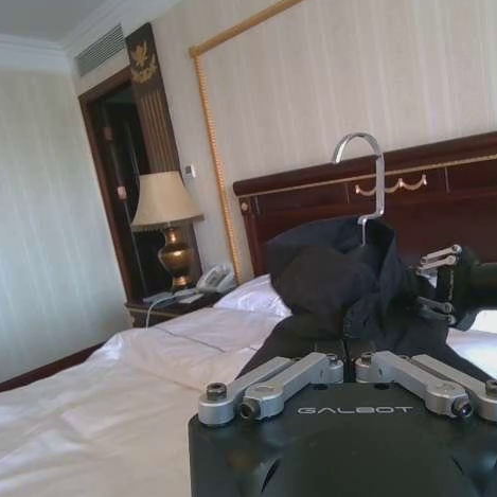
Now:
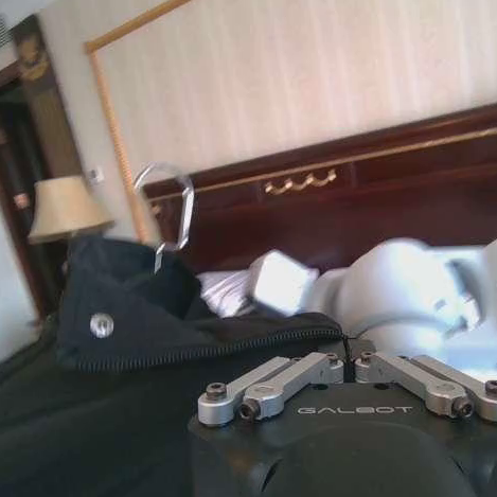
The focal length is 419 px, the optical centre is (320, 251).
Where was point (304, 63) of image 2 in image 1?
[403, 66]
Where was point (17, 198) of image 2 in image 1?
[119, 190]
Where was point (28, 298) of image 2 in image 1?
[122, 282]
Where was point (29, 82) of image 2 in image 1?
[138, 84]
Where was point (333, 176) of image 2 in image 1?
[425, 180]
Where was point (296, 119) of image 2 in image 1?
[390, 122]
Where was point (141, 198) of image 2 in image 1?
[231, 195]
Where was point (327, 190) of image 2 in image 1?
[419, 194]
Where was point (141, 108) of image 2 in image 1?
[237, 109]
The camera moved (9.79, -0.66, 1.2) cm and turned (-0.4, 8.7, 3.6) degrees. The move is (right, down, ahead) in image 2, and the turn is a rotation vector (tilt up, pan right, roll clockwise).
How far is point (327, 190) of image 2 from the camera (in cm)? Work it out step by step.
Same point in image 1: (419, 194)
Lens distortion: small
With the camera's turn undone = (419, 194) rotated by (0.4, -8.7, -3.6) degrees = (350, 188)
Shift in x = 350 - 327 = 23 px
Pixels from centre = 350 - 320 = 30 px
Depth = (focal length * move right - pixels from centre * move ahead) / shift = (419 * 9.79 - 30 * 1.2) / 23 = (4102.01 - 36) / 23 = 4066.01 / 23 = 176.8 cm
